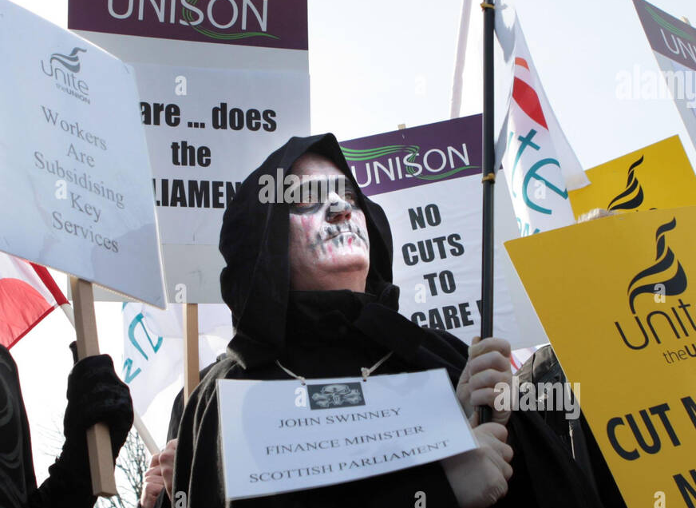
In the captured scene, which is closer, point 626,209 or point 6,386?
point 6,386

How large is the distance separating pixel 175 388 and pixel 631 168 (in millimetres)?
3866

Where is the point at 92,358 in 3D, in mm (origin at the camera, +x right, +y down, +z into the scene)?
(-816, 334, 3330)

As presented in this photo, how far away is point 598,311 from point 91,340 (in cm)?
165

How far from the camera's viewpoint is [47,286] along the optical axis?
205 inches

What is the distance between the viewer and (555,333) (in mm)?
3376

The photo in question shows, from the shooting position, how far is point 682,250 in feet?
12.1

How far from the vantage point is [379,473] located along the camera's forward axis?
282 cm

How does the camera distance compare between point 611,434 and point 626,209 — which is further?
point 626,209

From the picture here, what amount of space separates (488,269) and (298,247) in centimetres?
69

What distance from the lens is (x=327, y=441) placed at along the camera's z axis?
288 centimetres

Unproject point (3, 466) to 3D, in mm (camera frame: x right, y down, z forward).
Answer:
(-1056, 653, 3187)

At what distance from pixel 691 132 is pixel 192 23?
245cm

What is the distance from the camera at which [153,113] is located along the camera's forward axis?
474cm

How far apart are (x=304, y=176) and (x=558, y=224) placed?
157 cm

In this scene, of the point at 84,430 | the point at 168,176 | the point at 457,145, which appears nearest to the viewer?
the point at 84,430

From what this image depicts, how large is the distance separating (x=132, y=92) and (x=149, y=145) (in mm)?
642

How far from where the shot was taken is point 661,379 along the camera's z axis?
3.39m

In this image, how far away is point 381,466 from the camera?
112 inches

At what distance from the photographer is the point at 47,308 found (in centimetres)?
517

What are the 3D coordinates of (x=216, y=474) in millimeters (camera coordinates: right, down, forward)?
(-381, 638, 3040)

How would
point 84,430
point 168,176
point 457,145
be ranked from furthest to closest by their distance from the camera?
point 457,145 > point 168,176 > point 84,430

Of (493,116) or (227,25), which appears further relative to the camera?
(227,25)
